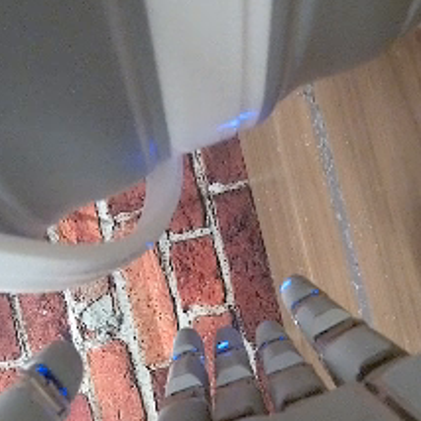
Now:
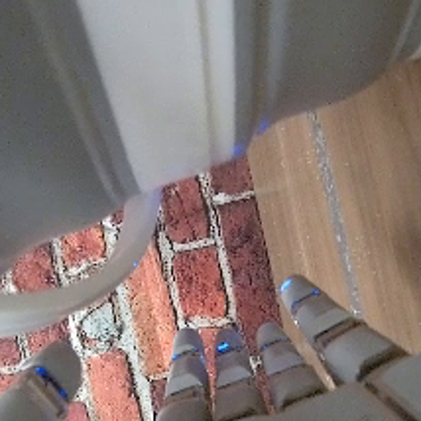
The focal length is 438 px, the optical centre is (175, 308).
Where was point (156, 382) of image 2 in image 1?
[157, 372]
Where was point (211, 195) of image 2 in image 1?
[205, 185]
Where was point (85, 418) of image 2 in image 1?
[87, 409]
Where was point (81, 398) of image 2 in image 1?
[83, 390]
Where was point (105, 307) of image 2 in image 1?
[104, 300]
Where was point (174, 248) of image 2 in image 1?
[170, 239]
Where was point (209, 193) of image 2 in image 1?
[203, 183]
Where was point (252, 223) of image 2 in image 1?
[248, 211]
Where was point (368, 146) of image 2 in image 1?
[369, 123]
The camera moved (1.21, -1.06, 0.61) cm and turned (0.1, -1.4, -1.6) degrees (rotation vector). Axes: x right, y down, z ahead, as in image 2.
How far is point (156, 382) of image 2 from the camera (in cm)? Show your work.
Match in image 1: (157, 372)
Lens distortion: small, but non-square pixels can throw off triangulation
Depth ≈ 55.2 cm
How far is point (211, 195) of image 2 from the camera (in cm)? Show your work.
Match in image 1: (205, 185)
Lens distortion: small, but non-square pixels can throw off triangulation
Depth ≈ 55.8 cm
